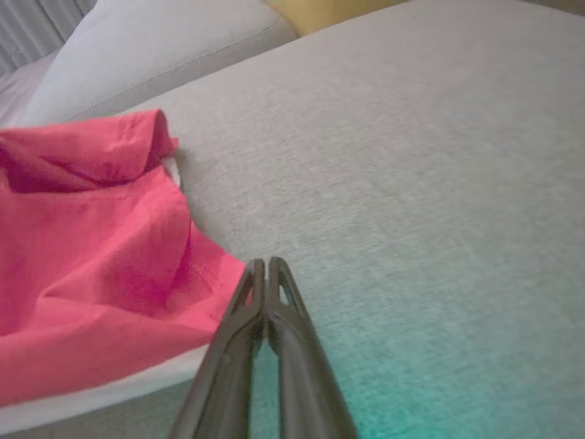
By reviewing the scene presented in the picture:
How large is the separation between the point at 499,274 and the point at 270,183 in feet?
0.394

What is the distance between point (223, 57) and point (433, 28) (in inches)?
13.36

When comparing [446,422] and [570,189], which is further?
[570,189]

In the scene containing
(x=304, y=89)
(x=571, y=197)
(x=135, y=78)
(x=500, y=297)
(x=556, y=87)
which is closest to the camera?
(x=500, y=297)

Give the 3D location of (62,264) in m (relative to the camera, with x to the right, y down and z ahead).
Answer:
(-0.122, 0.023, 0.146)

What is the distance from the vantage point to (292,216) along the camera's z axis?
0.536ft

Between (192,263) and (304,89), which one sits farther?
(304,89)

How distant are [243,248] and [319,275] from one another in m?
0.042

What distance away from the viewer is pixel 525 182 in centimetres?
15.7

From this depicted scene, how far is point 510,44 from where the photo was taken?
249mm

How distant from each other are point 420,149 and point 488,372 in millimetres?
120

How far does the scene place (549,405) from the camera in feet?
0.331

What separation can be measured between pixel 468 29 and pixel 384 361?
29.9 cm

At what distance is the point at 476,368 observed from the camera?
11.0 cm

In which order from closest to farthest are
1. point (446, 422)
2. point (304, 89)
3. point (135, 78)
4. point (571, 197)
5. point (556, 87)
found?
point (446, 422) → point (571, 197) → point (556, 87) → point (304, 89) → point (135, 78)

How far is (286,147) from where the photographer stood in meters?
0.203

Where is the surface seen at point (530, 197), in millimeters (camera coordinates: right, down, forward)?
(112, -10, 151)

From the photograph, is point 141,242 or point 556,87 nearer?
point 141,242

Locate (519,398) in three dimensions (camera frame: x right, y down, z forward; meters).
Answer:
(0.078, 0.061, 0.103)

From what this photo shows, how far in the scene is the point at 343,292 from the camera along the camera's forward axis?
13.3cm

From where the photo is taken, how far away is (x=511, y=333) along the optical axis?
0.116 m

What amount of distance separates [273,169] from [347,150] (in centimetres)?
4.6

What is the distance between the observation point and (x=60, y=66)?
0.604m
